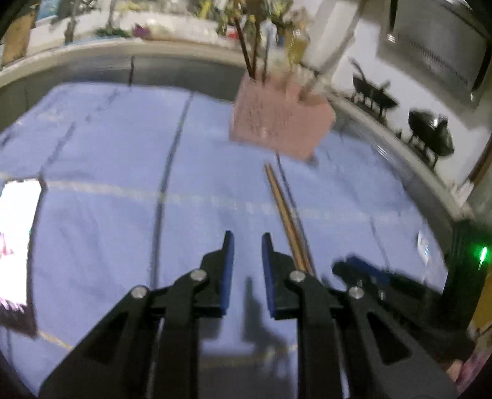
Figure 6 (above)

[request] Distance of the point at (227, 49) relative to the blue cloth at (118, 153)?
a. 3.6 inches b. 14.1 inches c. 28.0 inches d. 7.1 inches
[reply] c. 28.0 inches
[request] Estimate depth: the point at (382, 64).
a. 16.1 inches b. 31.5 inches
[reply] b. 31.5 inches
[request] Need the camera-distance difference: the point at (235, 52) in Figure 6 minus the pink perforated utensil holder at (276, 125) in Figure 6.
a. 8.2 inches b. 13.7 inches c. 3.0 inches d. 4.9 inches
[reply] b. 13.7 inches
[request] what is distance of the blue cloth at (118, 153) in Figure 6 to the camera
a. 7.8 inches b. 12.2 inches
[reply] a. 7.8 inches
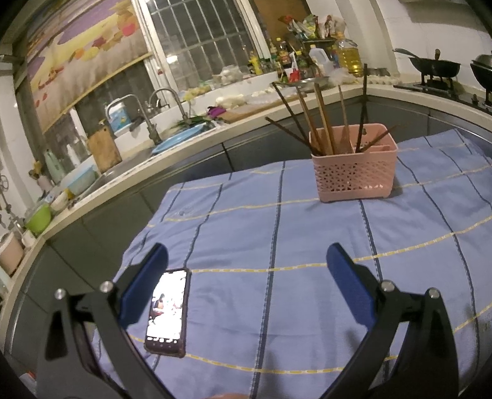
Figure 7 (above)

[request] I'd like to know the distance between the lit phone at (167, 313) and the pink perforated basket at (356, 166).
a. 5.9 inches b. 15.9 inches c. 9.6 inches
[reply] b. 15.9 inches
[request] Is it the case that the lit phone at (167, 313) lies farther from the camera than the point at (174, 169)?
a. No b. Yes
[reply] a. No
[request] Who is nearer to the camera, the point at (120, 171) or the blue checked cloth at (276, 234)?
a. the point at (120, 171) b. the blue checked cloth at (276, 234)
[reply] b. the blue checked cloth at (276, 234)
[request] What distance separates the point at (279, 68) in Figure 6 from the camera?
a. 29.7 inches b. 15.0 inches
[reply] a. 29.7 inches
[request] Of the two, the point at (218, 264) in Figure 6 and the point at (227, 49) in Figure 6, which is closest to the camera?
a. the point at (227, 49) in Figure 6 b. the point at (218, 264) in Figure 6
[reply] b. the point at (218, 264) in Figure 6
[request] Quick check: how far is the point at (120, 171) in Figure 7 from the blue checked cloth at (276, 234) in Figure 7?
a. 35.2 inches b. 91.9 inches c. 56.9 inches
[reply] a. 35.2 inches
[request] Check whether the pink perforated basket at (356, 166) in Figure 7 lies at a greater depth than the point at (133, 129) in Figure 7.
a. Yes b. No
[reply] b. No
